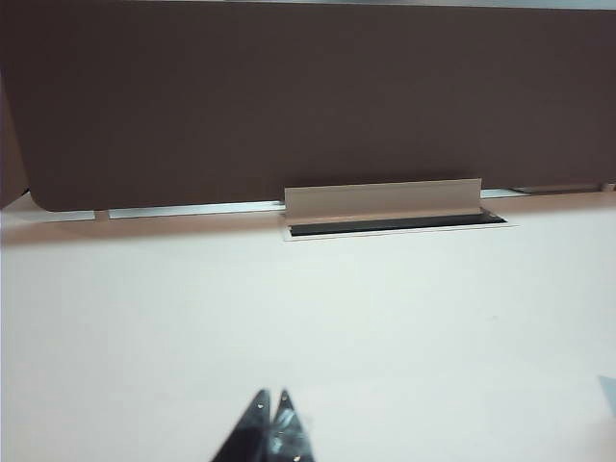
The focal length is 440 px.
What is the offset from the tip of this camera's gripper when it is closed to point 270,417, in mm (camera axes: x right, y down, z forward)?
(-27, 109, 252)

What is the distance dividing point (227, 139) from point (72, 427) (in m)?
0.501

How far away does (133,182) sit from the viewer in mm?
740

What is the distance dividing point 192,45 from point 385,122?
0.335 m

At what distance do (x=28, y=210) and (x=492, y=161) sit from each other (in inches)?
34.61

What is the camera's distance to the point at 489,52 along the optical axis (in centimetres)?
74.3

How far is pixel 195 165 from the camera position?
742mm

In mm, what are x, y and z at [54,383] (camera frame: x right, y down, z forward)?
(-228, 132, 381)

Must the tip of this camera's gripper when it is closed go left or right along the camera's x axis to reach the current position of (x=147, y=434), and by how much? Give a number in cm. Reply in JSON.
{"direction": "left", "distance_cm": 11.7}

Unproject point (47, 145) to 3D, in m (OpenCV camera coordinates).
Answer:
(-0.425, -0.137, 0.696)

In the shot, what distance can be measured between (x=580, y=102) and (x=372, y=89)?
0.402 m

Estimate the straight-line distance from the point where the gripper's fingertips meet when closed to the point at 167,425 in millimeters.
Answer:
286

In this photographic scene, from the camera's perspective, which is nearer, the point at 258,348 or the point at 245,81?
the point at 258,348

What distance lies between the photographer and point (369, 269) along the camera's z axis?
590 millimetres

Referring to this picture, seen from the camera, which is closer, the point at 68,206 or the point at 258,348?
the point at 258,348

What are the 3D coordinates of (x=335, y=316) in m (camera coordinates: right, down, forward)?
(0.021, 0.093, 0.481)

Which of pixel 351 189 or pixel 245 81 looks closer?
pixel 245 81

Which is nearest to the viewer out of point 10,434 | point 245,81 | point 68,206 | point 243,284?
point 10,434

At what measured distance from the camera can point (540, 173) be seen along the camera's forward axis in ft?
2.825

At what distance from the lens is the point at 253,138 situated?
0.737 metres

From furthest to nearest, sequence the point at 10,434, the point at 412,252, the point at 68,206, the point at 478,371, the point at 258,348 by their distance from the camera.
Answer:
the point at 68,206 > the point at 412,252 > the point at 258,348 > the point at 478,371 > the point at 10,434

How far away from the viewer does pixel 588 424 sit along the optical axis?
0.335 meters

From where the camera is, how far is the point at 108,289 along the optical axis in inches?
21.24

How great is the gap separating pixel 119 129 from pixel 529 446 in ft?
2.243

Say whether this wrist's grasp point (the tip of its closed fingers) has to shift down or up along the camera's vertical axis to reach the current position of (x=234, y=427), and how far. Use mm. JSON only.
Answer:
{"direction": "down", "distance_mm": 111}

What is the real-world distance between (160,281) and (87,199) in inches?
11.39

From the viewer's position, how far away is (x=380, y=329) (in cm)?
45.6
